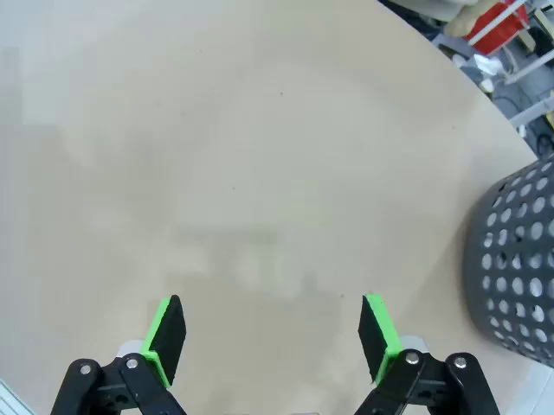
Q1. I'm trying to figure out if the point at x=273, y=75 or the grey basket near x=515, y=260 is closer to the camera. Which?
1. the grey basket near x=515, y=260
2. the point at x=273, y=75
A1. 1

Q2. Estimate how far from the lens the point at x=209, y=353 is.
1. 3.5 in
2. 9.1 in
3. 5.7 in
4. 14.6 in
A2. 2

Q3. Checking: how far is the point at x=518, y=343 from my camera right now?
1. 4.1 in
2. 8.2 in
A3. 2

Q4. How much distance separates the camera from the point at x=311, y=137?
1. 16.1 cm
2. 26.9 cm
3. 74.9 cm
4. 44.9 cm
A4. 2

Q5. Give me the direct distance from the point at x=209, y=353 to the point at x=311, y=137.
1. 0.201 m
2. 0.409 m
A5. 1

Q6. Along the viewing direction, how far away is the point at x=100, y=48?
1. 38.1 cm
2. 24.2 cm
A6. 2

